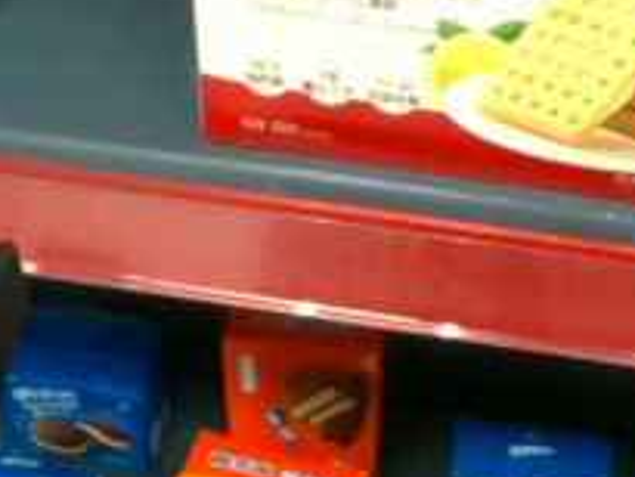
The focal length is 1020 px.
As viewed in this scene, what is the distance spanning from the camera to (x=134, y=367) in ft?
2.213

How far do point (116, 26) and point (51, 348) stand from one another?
12.59 inches

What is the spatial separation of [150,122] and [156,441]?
0.399 meters

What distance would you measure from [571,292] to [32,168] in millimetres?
189

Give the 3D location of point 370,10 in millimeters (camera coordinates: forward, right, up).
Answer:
(316, 16, 68)

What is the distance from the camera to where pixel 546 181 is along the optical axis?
0.341m

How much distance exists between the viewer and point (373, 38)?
32.2cm

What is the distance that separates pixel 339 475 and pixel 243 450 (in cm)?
5.4

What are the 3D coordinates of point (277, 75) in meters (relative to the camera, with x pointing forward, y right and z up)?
(0.337, -0.013, 0.052)

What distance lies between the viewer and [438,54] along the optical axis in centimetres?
32.0

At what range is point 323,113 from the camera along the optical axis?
1.124ft

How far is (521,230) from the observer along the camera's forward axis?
0.332 meters

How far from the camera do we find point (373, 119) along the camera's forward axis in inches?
13.35

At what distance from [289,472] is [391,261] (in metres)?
0.229

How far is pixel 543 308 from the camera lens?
338 millimetres

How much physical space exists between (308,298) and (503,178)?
78 millimetres

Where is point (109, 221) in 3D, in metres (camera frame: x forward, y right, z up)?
(0.357, -0.072, 0.005)

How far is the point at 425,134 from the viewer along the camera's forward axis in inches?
13.34
